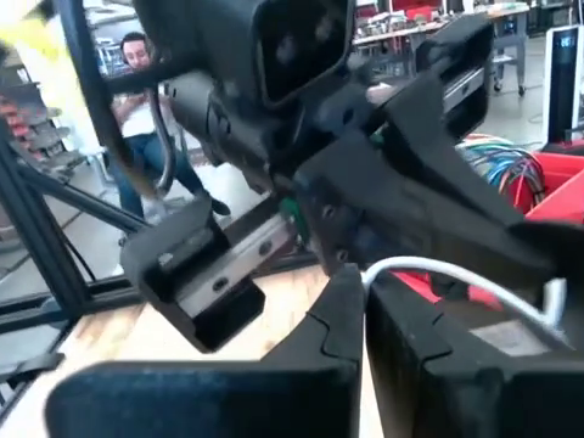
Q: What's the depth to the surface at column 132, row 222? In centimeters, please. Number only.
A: 54.7
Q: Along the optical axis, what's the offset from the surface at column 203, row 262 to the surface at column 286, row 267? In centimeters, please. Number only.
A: 43.6
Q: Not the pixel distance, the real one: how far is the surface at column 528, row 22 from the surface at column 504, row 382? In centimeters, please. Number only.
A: 452.8
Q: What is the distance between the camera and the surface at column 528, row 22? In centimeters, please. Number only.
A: 352.2
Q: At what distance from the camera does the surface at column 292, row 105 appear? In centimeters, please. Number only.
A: 13.2
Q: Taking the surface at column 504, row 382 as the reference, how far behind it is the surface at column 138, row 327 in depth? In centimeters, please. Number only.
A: 49.4
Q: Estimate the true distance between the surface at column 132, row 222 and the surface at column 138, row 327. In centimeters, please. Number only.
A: 13.8
